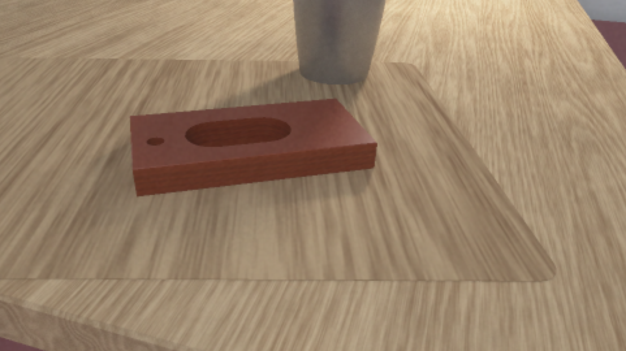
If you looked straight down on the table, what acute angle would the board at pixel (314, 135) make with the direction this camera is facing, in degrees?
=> roughly 71°
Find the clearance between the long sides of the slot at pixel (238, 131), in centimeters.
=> roughly 3.6 cm
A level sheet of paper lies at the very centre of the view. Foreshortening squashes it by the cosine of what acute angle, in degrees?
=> roughly 60°
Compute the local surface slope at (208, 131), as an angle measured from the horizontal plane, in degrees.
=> roughly 90°
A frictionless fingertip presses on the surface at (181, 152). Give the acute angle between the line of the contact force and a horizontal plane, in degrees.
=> roughly 90°
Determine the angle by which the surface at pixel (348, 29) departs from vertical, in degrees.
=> roughly 6°
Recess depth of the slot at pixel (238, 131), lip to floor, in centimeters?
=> roughly 1.5 cm
